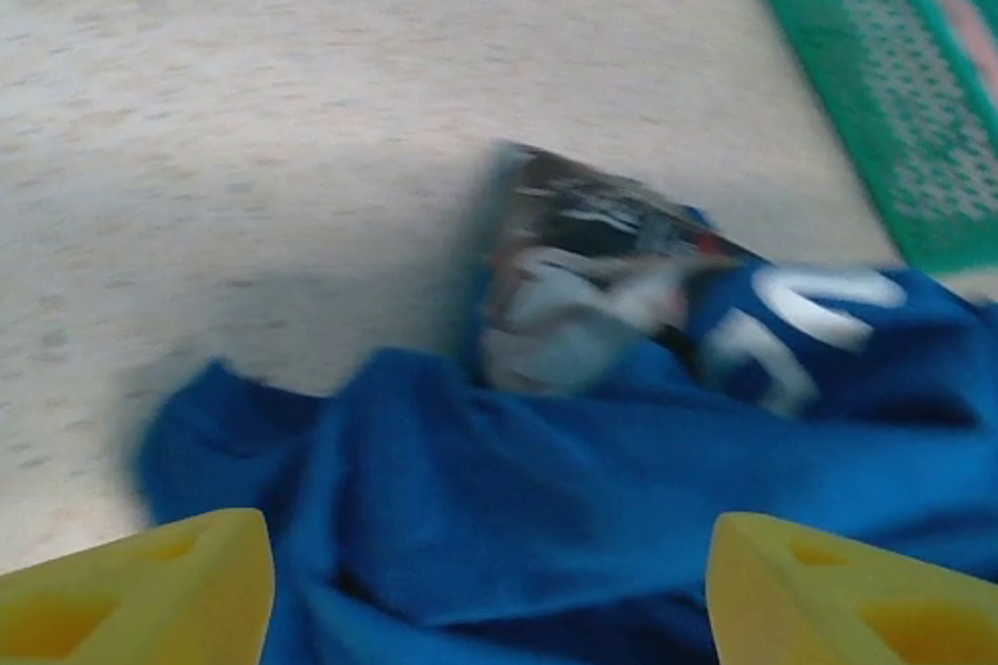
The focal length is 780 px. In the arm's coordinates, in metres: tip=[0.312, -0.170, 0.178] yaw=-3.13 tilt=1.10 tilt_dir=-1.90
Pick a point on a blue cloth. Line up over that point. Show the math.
Blue cloth: at (489, 556)
Where the gripper would land: (162, 638)
Error right in the picture: about 0.053 m
Error up in the picture: about 0.016 m
Picture right, in the arm's axes = (cos(yaw), sin(yaw)) = (cos(-3.13), sin(-3.13)) = (-1.000, -0.012)
Picture up, in the arm's axes = (-sin(yaw), cos(yaw)) = (0.012, -1.000)
Move = error right * picture right + error up * picture up = 0.053 * (-1.000, -0.012) + 0.016 * (0.012, -1.000) = (-0.053, -0.017) m
Target = tip + move = (0.312, -0.170) + (-0.053, -0.017) = (0.259, -0.187) m
Length of the move = sqrt((-0.053)^2 + (-0.017)^2) = 0.056 m
Lined up before the move (within 0.02 m)? 0.056 >= 0.02, so no
